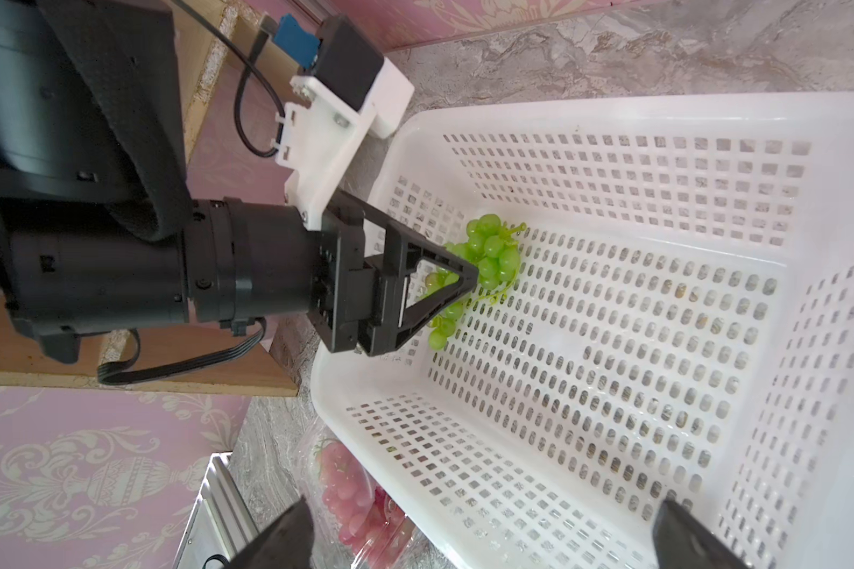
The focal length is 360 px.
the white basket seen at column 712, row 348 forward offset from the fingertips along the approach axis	15.0 centimeters
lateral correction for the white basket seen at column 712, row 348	Right
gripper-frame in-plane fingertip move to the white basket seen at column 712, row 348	Right by 15.8 centimeters, then down by 4.0 centimeters
